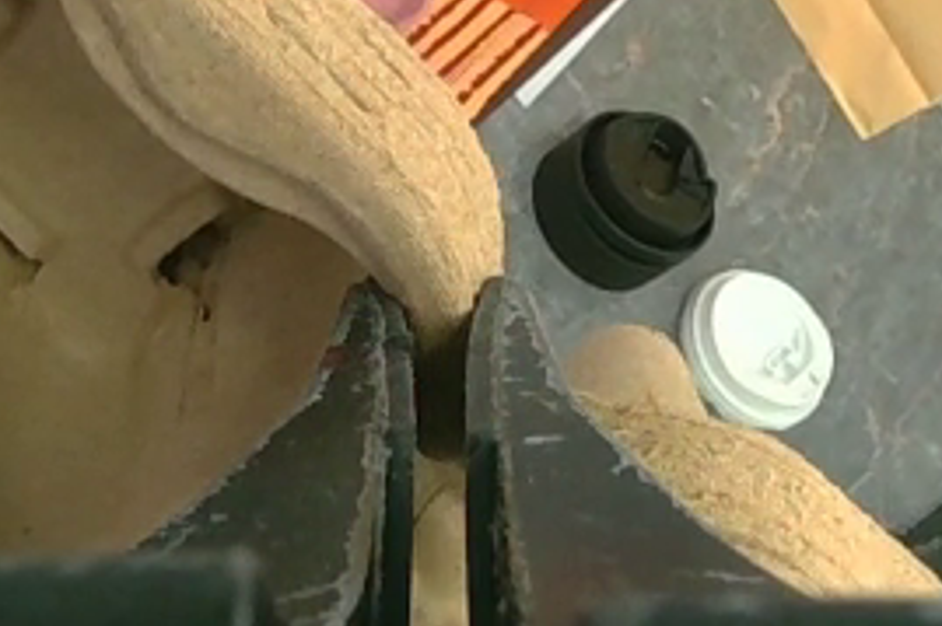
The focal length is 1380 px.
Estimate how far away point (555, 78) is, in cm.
78.5
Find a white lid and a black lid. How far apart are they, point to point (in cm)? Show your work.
White lid: pixel (758, 340), depth ≈ 74.8 cm
Black lid: pixel (625, 190), depth ≈ 69.5 cm
Difference across the image ≈ 11.6 cm
Depth difference = 74.8 - 69.5 = 5.3 cm
Distance = sqrt(difference across the image^2 + depth difference^2) = sqrt(11.6^2 + 5.3^2) = 12.8 cm
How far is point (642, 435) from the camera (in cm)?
16.2
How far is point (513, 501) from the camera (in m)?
0.085
